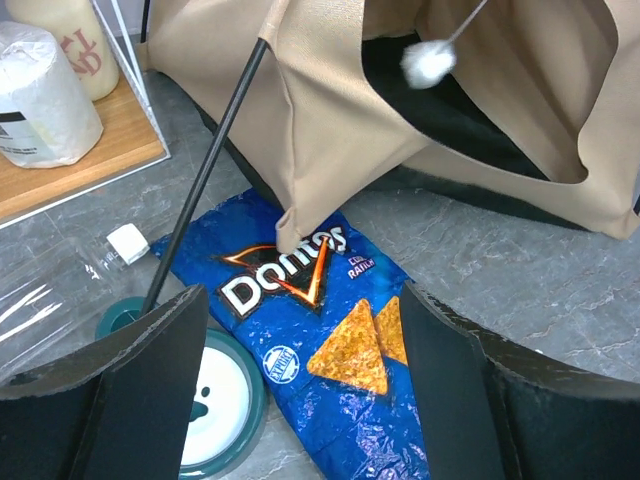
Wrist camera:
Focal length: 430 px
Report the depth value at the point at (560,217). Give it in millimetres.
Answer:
446 mm
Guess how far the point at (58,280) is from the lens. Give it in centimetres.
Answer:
40.8 cm
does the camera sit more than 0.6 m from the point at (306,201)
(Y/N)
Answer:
N
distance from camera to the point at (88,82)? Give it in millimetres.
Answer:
482 mm
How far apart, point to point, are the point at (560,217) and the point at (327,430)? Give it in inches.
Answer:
12.5 in
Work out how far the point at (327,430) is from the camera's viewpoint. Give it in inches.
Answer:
12.7 in
